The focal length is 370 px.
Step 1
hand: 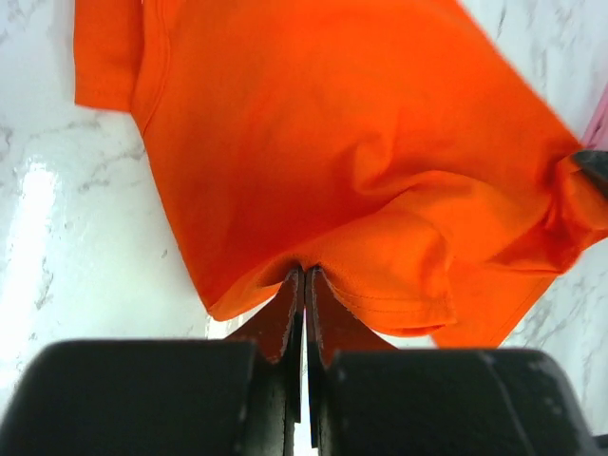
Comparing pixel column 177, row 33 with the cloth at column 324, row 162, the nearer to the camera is pixel column 177, row 33.
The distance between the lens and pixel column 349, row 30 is 266 mm.
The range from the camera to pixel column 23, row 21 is 191 mm.
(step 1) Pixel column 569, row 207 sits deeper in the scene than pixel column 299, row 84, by 117 mm.
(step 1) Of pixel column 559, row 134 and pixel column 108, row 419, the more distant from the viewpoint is pixel column 559, row 134.
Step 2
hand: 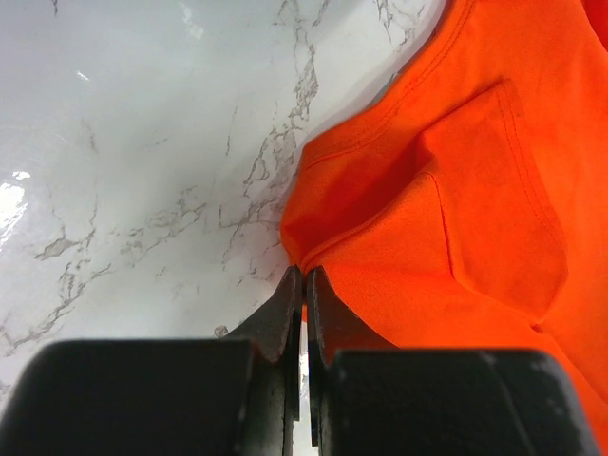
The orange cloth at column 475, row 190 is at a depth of 227 mm.
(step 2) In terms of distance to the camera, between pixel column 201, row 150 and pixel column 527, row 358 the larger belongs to pixel column 201, row 150.
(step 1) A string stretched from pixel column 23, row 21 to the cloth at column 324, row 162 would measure 187 mm.
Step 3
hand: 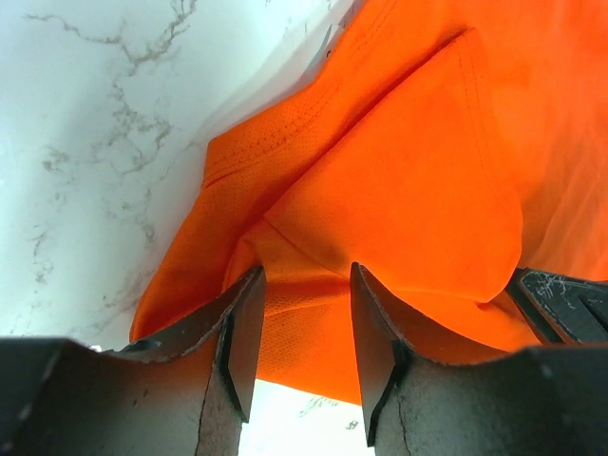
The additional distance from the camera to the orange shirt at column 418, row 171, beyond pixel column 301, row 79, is 43 mm.
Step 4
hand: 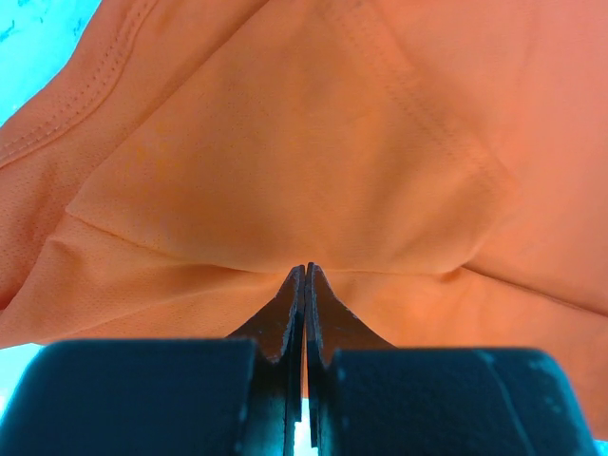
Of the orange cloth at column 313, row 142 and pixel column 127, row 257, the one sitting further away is the orange cloth at column 313, row 142.
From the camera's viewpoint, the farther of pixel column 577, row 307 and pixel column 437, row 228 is pixel column 577, row 307.
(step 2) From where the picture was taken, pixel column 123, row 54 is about 134 mm away.
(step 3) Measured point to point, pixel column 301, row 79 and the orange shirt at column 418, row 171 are 77 mm apart.
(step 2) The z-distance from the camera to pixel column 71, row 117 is 128 mm.
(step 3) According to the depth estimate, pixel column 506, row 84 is 219 mm from the camera.
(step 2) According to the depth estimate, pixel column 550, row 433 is 29 mm from the camera.
